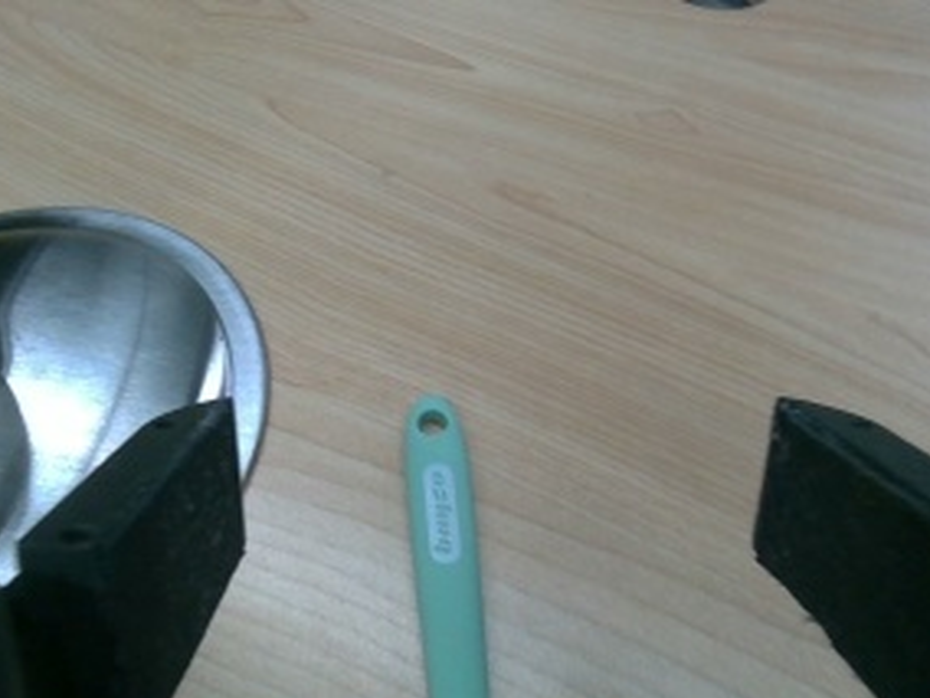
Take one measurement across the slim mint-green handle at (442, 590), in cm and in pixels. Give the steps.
Physical span ≈ 1.4 cm
Edge pixels: (417, 593), (479, 588)
Apparent span = √((479 − 417)² + (593 − 588)²) = 62 px
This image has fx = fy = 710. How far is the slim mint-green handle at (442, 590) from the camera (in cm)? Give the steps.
Distance = focal length × physical span / apparent span = 710 × 1.4 / 62 = 16.0 cm
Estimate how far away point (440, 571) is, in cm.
15.6
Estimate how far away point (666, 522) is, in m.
0.169
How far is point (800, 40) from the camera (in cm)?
27.0
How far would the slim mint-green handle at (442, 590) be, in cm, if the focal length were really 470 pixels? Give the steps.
Distance = focal length × physical span / apparent span = 470 × 1.4 / 62 = 10.6 cm
